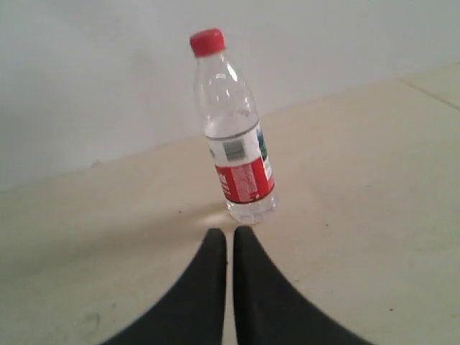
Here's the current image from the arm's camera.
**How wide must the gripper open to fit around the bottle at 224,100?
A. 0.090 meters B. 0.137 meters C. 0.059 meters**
C.

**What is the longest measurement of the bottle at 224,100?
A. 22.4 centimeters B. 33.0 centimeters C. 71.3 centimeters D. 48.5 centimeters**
A.

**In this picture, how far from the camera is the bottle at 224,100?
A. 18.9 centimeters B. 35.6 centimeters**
B.

